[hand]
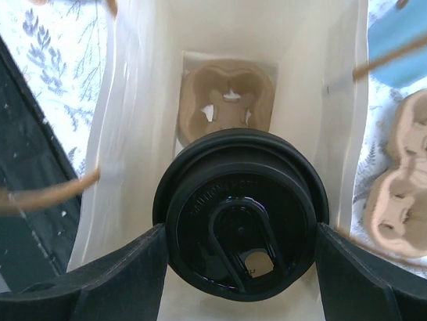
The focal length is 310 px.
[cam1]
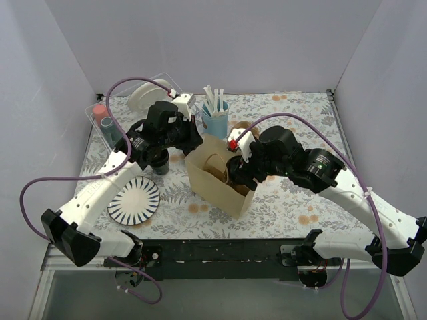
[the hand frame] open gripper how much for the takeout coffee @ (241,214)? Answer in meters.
Roughly 0.077 meters

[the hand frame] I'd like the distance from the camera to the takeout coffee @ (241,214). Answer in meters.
Roughly 0.142 meters

